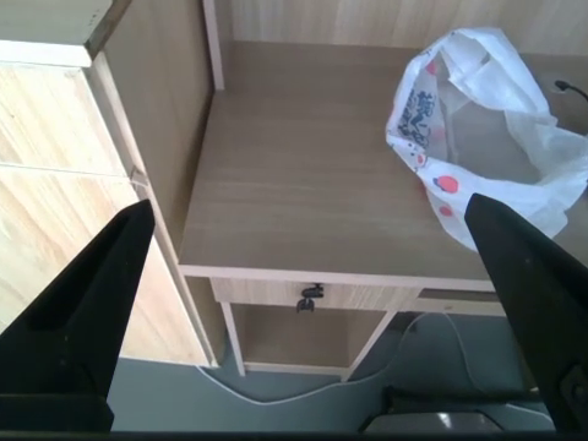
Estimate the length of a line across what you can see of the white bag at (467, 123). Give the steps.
True size ≈ 27.0 cm
Edges: (415, 59), (556, 233)
Size in pixels = √((556 - 415)² + (233 - 59)²) = 224 px
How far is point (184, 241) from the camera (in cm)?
50.9
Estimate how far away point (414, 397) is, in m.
1.082
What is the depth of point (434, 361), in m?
1.135
